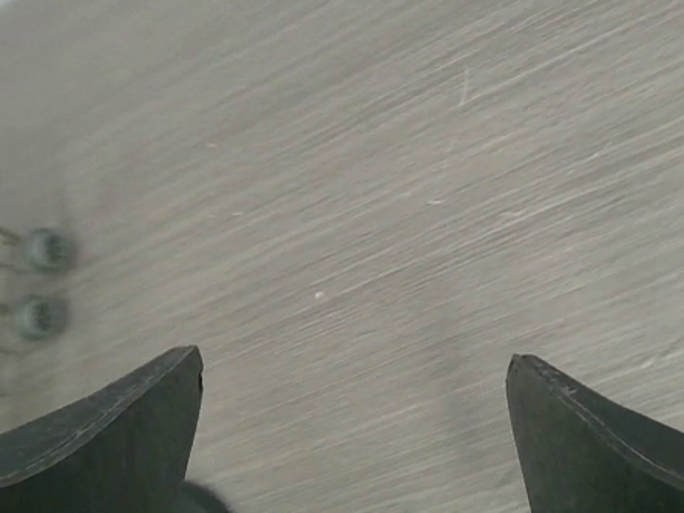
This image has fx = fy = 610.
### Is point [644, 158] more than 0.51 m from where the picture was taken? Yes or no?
No

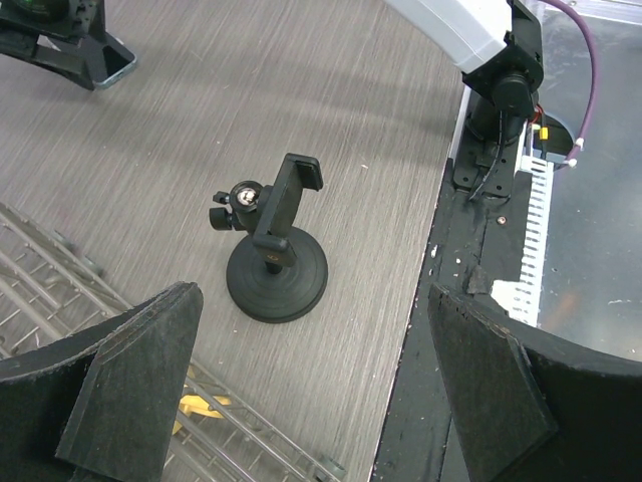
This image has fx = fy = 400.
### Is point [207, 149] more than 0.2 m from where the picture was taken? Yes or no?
Yes

